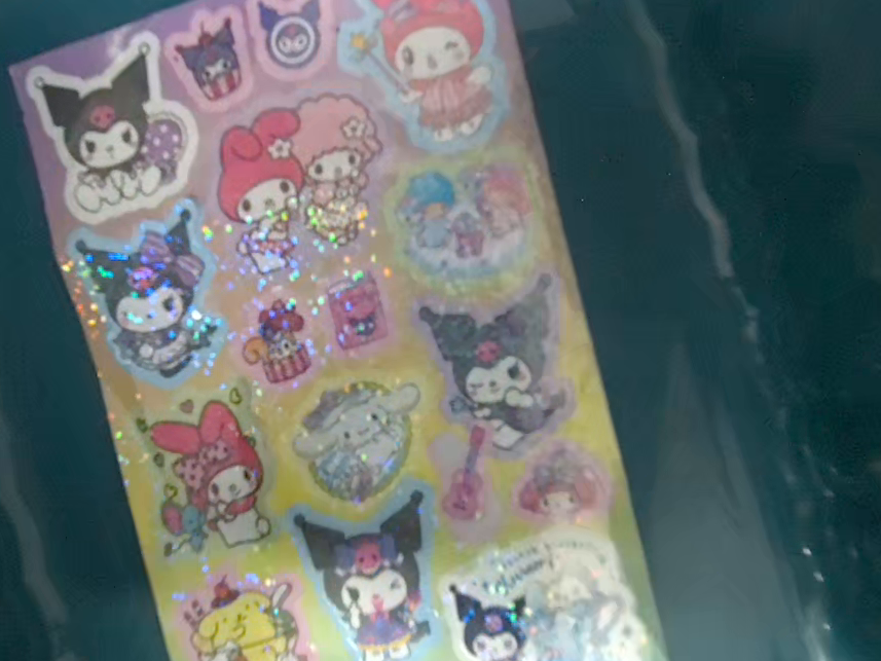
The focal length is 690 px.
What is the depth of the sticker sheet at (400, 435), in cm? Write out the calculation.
Physical size ≈ 8.6 cm
Edges: (131, 505), (601, 384)
Size in the image = √((601 − 131)² + (505 − 384)²) = 485 px
Depth = focal length × physical size / size in the image = 690 × 8.6 / 485 = 12.2 cm
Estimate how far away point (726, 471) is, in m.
0.119
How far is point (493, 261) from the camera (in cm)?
12.0
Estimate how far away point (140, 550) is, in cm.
12.6
